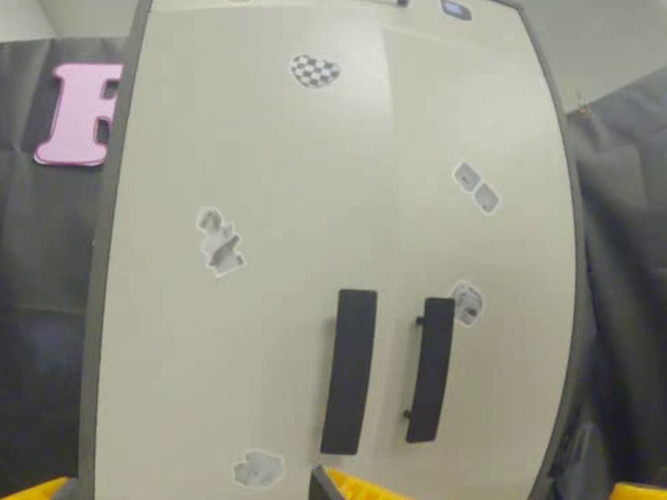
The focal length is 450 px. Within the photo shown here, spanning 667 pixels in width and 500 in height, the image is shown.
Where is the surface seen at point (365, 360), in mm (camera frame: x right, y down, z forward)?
(29, 100, 347)

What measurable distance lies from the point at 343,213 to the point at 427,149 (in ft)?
0.421

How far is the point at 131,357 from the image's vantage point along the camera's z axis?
1.112 ft

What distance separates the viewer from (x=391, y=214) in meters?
0.421

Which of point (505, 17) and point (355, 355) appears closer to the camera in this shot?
point (355, 355)

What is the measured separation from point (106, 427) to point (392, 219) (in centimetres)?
34.5

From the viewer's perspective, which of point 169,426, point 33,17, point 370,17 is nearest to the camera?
point 169,426

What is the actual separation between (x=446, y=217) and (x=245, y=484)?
347mm

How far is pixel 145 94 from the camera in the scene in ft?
1.244

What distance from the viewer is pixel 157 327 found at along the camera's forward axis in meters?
0.349

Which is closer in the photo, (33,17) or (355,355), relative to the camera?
(355,355)

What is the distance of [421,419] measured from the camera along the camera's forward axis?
1.226 ft

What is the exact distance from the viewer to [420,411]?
375 mm

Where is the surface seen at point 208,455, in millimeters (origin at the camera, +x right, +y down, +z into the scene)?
(-100, 210, 342)

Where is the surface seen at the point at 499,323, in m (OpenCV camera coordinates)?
(0.182, 0.083, 0.441)

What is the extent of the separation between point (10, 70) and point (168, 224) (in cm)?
96.4

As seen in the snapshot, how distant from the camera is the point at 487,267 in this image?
1.458 ft

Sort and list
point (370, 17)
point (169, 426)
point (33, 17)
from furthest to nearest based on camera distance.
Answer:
point (33, 17)
point (370, 17)
point (169, 426)

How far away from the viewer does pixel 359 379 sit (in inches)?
13.51

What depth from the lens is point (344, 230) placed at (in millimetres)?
405

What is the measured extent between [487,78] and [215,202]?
1.247 feet

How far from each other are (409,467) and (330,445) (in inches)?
4.88

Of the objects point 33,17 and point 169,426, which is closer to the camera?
point 169,426
